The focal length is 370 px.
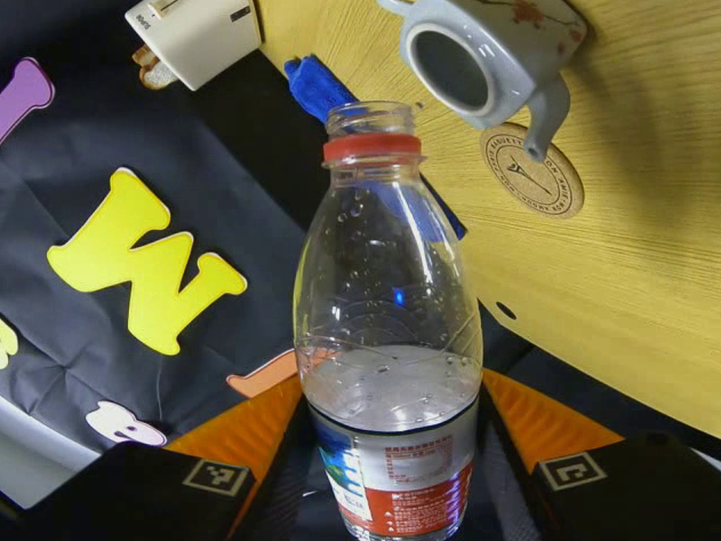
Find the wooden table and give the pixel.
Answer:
(696, 185)

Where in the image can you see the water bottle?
[386, 321]

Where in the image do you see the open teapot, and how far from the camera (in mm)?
(485,47), 96 mm

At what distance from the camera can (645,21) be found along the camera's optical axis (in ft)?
0.25

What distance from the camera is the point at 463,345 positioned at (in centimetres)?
10.3

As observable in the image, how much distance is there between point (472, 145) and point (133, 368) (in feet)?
2.75

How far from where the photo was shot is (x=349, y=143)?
9.3cm

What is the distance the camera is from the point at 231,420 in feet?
0.35

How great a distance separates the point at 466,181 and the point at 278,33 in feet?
1.21

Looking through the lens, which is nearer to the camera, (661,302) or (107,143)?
(661,302)

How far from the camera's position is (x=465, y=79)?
12.3cm

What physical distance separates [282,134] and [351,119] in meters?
0.57

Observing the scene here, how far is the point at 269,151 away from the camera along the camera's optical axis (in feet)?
1.97

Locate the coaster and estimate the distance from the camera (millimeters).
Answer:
(533, 173), 241 millimeters

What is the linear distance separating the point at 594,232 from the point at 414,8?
227mm

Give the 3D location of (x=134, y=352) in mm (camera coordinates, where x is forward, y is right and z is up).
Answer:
(682, -502, -222)

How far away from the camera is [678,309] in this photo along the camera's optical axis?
20.7cm

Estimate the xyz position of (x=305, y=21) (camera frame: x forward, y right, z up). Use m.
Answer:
(0.319, -0.072, 0.314)

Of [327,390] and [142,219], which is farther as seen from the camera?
[142,219]

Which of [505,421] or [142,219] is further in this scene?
[142,219]

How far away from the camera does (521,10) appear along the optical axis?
9.1 cm
